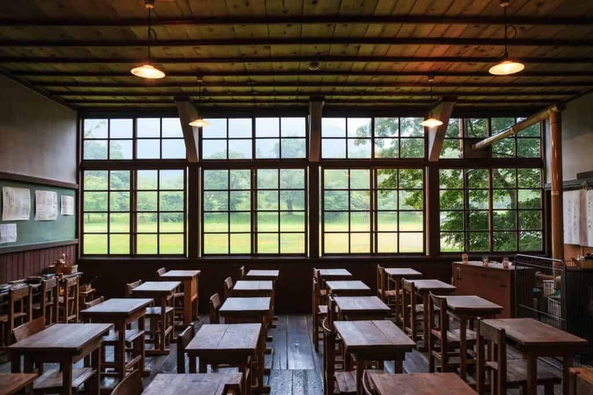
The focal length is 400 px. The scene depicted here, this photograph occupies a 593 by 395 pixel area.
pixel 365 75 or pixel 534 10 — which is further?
pixel 365 75

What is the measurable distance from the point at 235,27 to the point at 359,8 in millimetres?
1531

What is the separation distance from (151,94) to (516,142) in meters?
7.64

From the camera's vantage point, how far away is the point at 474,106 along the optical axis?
8.47m

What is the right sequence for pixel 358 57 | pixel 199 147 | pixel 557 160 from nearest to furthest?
pixel 358 57, pixel 557 160, pixel 199 147

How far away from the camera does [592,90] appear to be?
23.8 ft

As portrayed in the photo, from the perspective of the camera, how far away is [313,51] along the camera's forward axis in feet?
18.5

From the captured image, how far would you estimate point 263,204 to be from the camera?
8.40 m

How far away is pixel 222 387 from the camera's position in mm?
2291

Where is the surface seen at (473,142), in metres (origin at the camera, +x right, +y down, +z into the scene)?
(3.87, -1.19, 8.62)

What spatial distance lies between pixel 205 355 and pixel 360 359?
1.16 meters

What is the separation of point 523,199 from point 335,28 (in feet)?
19.9

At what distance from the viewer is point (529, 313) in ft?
18.2

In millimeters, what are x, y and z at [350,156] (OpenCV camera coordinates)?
(1149, -888, 8477)

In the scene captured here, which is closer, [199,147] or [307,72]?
[307,72]

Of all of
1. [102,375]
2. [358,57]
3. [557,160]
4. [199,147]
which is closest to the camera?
[102,375]

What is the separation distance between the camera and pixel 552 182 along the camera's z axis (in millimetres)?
7145

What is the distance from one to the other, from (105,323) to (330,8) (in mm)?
4256

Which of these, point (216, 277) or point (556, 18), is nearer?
point (556, 18)

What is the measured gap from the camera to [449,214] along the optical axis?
8.50m

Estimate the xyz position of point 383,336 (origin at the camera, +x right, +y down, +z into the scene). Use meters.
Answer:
(0.71, 1.14, 3.23)

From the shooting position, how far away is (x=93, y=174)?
333 inches

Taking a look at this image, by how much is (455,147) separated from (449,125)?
0.50 meters
